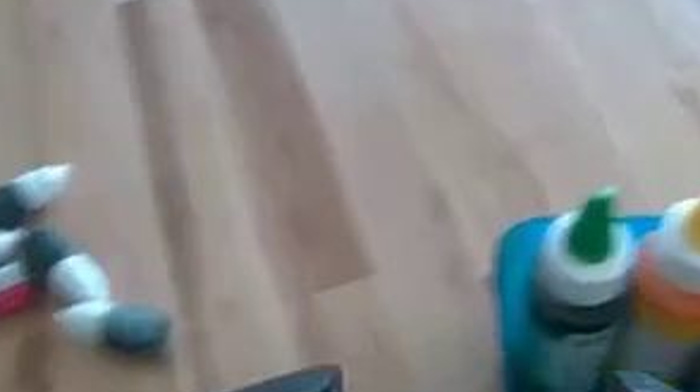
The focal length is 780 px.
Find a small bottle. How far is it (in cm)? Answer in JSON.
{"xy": [584, 261], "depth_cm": 23.9}
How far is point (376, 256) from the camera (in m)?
0.361
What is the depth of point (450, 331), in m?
0.340
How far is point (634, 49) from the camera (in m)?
0.422
